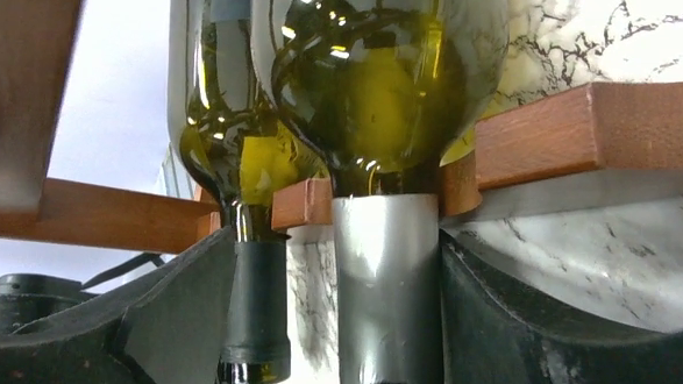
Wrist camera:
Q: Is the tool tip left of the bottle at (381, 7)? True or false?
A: true
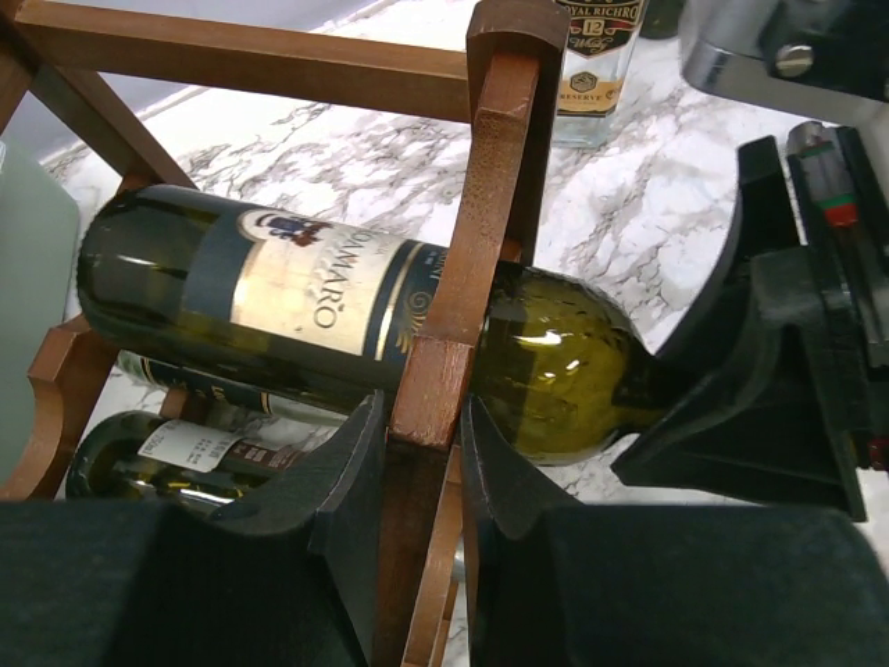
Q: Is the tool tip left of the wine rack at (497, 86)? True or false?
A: true
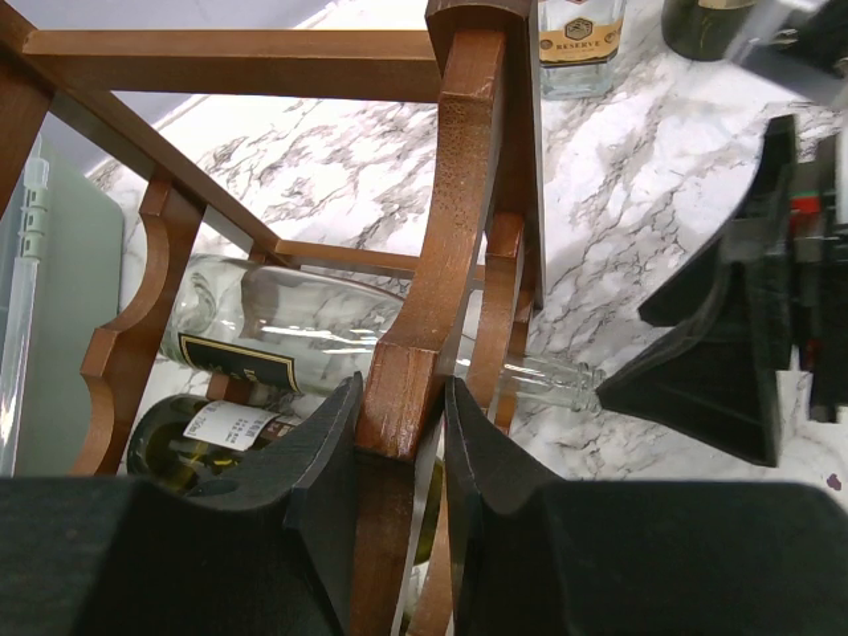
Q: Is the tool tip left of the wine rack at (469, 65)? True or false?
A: true
